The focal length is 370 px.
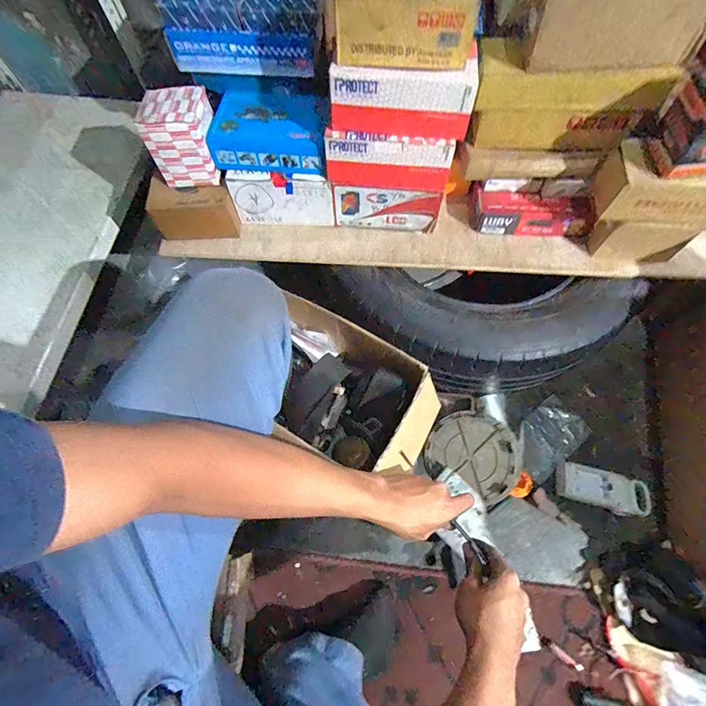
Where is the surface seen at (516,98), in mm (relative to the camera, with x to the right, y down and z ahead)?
(228, -354, 515)

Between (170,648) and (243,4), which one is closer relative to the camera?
(170,648)

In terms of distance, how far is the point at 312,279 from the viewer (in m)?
0.65

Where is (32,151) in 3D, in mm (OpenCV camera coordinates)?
(-705, -444, 814)

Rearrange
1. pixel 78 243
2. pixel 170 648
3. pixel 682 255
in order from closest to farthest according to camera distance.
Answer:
pixel 170 648 < pixel 682 255 < pixel 78 243

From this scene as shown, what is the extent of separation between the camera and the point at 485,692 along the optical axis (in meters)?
0.34

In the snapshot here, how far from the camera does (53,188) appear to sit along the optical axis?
803 millimetres

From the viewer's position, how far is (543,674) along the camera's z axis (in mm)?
572

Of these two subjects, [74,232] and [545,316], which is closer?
[545,316]

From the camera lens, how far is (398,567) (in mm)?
646

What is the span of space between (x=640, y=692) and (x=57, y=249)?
1264 mm

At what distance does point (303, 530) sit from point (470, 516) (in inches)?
11.43

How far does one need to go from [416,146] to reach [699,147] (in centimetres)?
33.7

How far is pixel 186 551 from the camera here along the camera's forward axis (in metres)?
0.38

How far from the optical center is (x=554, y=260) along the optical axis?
63.2 cm

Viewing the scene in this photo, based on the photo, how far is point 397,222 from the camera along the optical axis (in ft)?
2.11

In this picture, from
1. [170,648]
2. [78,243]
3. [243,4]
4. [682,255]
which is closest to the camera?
[170,648]

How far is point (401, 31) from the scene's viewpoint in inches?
16.94

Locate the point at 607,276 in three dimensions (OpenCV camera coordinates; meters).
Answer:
(0.428, -0.128, 0.623)

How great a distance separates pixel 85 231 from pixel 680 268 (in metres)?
1.10

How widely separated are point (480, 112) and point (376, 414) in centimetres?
47.3

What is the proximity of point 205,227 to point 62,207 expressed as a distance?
1.316 ft
